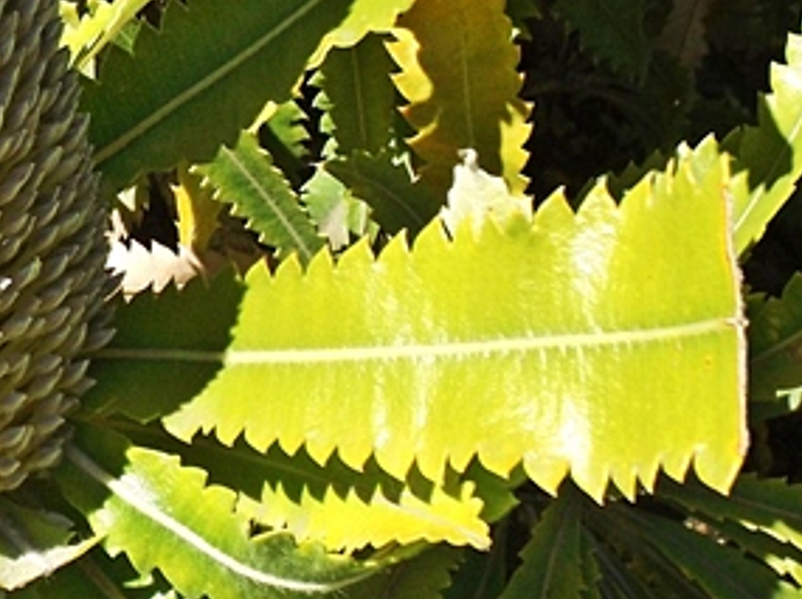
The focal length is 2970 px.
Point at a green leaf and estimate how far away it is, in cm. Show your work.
Location: (471, 347)
Edges: (99, 375), (741, 324)
Size in pixels = √((741 - 99)² + (375 - 324)²) = 644 px
Actual size ≈ 8.6 cm
Depth = focal length · actual size / size in pixels = 2970 · 8.6 / 644 = 39.7 cm
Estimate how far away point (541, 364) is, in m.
0.392
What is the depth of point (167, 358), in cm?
44.4
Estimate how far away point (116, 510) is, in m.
0.433
